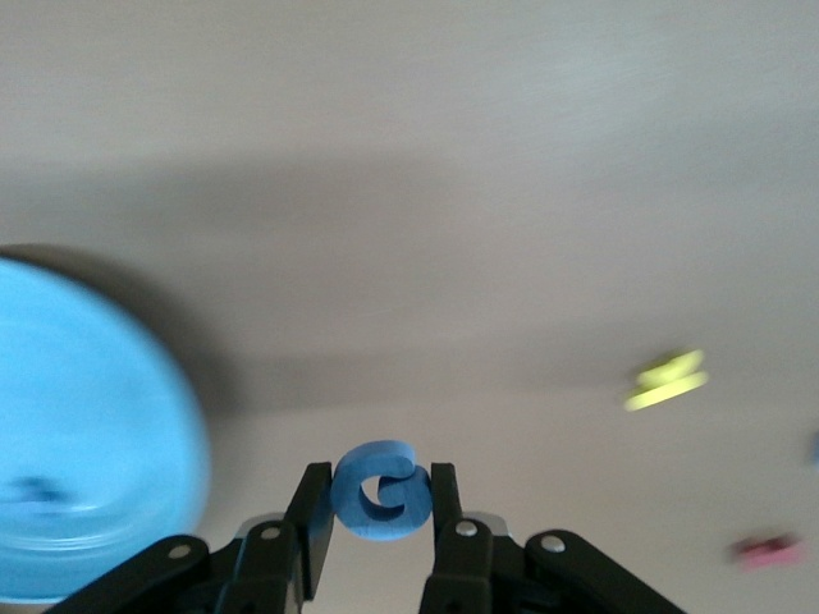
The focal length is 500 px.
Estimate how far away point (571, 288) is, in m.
0.250
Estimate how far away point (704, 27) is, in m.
0.214
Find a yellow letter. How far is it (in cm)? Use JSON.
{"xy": [666, 380], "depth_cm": 25.8}
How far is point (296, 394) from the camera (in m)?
0.265
